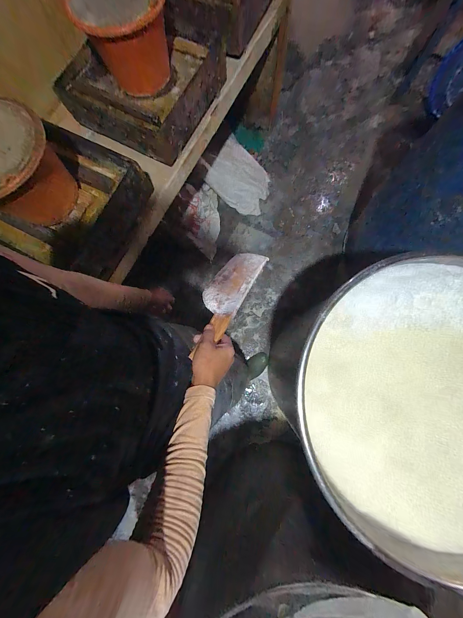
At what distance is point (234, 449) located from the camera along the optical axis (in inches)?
51.96

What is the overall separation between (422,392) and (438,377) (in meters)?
0.066

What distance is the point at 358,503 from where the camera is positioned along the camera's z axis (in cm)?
63.0

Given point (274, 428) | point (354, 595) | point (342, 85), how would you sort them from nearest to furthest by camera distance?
point (354, 595) < point (274, 428) < point (342, 85)

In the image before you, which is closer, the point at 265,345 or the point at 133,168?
the point at 133,168

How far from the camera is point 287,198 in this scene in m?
1.652

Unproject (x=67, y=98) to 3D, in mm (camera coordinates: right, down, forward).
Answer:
(-597, -769, 841)

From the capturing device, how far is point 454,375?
2.262 ft

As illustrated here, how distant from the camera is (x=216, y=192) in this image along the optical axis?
5.306 ft

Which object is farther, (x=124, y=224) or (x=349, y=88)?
(x=349, y=88)

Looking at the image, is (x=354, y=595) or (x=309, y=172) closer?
(x=354, y=595)

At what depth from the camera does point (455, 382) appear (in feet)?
2.254

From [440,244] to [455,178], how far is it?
0.245 metres

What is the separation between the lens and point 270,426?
1.351m

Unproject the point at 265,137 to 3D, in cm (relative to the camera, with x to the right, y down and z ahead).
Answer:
(25.6, -127.3, 171.4)

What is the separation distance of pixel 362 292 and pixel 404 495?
0.583 meters

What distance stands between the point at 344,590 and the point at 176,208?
1.727 m

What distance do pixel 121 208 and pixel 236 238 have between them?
37.95 inches

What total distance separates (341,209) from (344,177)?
9.73 inches

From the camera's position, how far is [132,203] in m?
0.778

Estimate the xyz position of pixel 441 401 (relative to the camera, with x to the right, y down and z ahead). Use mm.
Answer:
(624, 276, 686)

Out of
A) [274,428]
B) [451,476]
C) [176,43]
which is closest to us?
[451,476]

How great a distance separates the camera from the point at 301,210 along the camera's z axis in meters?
1.629
